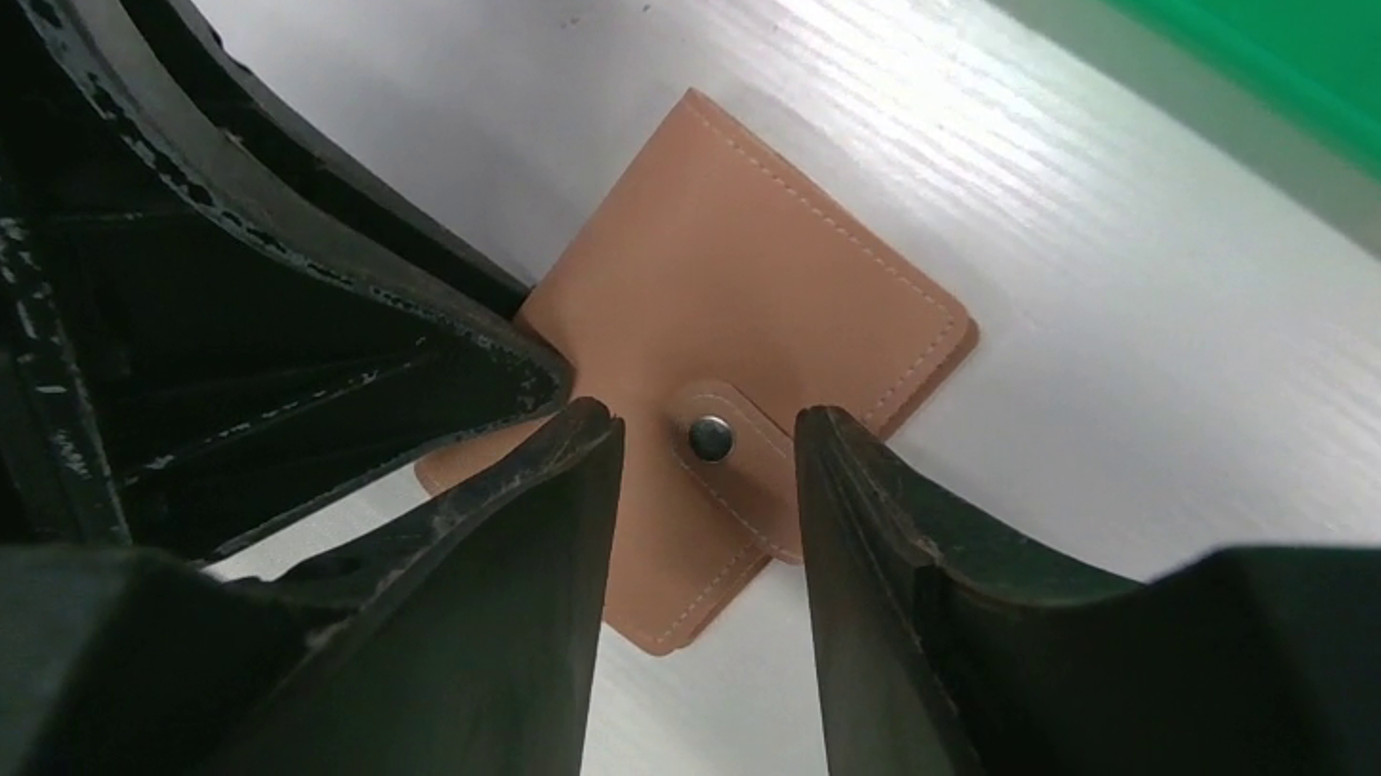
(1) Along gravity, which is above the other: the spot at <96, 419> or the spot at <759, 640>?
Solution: the spot at <96, 419>
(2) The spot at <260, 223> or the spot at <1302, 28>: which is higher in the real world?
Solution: the spot at <260, 223>
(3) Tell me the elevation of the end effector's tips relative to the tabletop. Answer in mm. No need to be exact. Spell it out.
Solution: forty-one millimetres
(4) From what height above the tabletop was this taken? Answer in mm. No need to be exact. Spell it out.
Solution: one hundred eighty-three millimetres
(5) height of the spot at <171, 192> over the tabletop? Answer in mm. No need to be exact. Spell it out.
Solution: ninety-nine millimetres
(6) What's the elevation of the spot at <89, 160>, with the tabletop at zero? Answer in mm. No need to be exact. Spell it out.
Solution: one hundred seven millimetres
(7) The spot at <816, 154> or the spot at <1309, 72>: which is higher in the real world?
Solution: the spot at <1309, 72>
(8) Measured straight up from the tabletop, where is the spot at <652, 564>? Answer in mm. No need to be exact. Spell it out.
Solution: sixteen millimetres
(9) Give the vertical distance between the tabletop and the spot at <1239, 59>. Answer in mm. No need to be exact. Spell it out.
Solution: thirty millimetres
